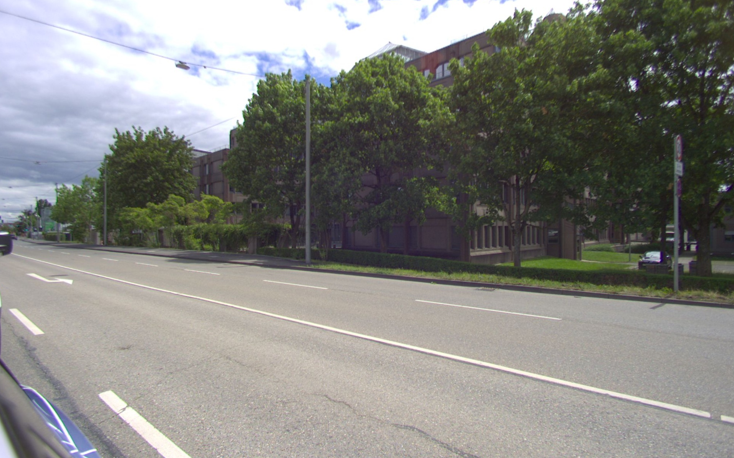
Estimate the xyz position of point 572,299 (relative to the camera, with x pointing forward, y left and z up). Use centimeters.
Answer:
(904, -481, -160)

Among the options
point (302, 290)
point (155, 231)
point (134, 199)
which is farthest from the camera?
point (134, 199)

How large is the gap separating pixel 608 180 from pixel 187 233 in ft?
100

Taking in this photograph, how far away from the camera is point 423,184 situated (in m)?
21.5

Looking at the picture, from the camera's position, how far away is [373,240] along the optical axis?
111 ft

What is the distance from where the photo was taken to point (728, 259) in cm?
3699

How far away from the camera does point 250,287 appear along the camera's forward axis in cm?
1104

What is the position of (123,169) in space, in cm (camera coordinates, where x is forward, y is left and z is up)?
(4421, 2839, 673)

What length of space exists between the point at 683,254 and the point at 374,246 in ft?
113

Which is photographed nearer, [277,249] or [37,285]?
[37,285]

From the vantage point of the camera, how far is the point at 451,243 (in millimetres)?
28490

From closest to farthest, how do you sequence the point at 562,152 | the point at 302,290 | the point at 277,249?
the point at 302,290
the point at 562,152
the point at 277,249

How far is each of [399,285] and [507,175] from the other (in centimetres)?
747

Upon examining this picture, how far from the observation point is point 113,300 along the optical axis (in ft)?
28.1

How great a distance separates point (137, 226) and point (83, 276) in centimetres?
2929

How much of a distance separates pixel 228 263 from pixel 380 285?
1178 cm

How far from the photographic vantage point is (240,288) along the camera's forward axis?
10592mm

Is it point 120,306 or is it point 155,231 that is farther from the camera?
point 155,231

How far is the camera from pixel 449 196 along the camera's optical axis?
20630 millimetres

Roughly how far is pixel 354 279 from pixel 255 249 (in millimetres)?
18412

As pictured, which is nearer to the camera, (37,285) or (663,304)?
(663,304)

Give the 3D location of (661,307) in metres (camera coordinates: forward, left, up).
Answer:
(7.98, -6.05, -1.58)

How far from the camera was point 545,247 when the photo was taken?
38548 millimetres
